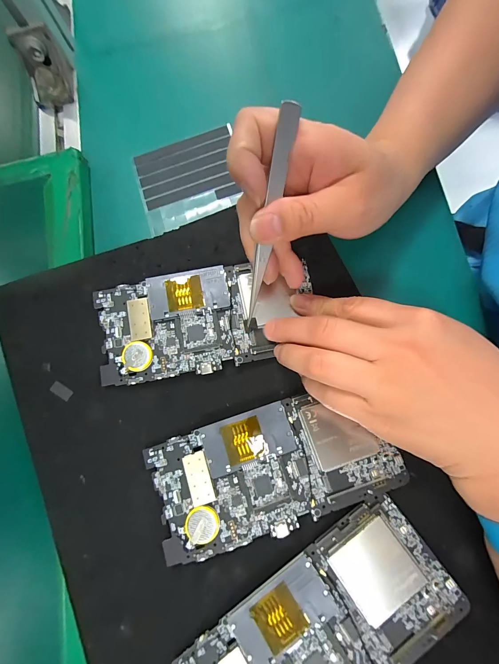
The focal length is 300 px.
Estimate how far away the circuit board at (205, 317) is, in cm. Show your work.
Endpoints: (103, 347), (293, 314)
Real span ≈ 13.8 cm
Span in pixels = √((293 - 103)² + (347 - 314)²) = 193 px
Distance = focal length × real span / span in pixels = 300 × 13.8 / 193 = 21.5 cm
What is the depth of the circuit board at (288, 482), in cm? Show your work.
Endpoints: (162, 542), (404, 462)
Real span ≈ 16.2 cm
Span in pixels = √((404 - 162)² + (542 - 462)²) = 255 px
Distance = focal length × real span / span in pixels = 300 × 16.2 / 255 = 19.1 cm
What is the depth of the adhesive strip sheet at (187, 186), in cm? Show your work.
Endpoints: (134, 166), (232, 131)
Real span ≈ 9.2 cm
Span in pixels = √((232 - 134)² + (166 - 131)²) = 104 px
Distance = focal length × real span / span in pixels = 300 × 9.2 / 104 = 26.5 cm
